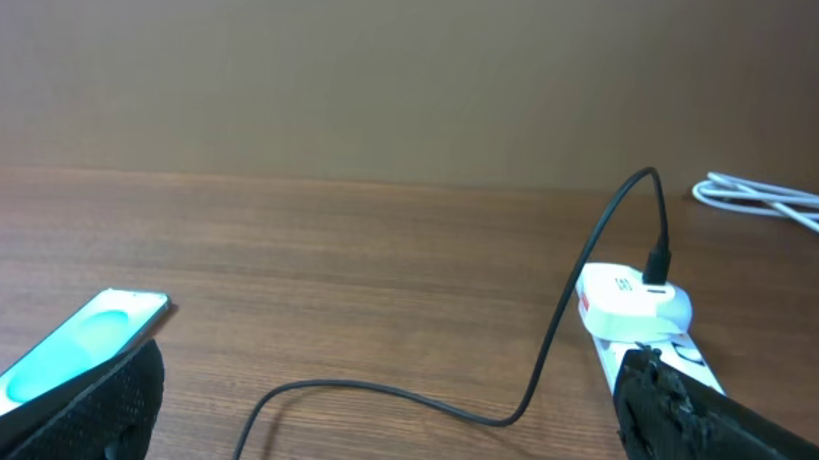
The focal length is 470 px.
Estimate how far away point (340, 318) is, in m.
0.395
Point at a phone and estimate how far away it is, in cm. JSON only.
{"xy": [115, 317], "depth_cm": 38.2}
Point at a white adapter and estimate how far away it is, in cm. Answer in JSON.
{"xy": [635, 314], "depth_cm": 32.2}
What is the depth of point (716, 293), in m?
0.427
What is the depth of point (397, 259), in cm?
47.8
